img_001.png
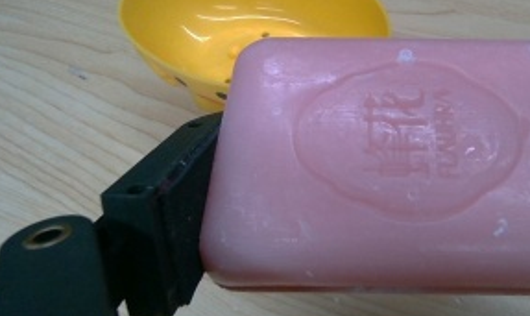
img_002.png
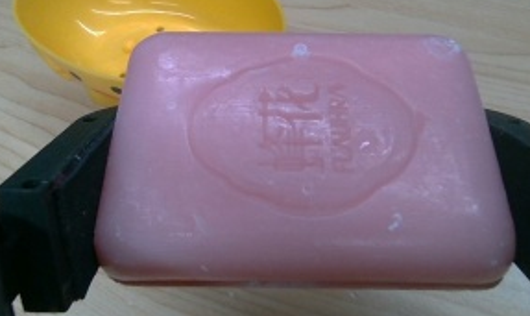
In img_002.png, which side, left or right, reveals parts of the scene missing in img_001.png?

Right.

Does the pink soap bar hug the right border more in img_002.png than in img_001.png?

No.

